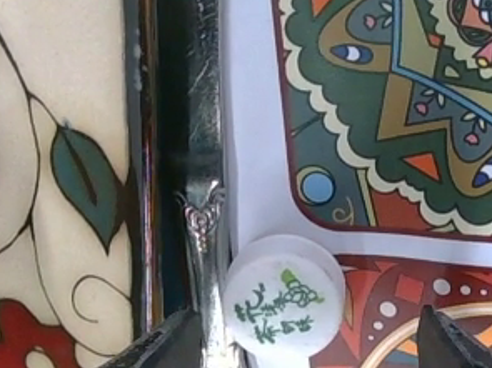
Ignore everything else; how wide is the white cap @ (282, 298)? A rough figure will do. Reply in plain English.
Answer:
Close to 3 cm.
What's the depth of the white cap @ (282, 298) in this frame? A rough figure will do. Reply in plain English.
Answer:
16 cm from the camera.
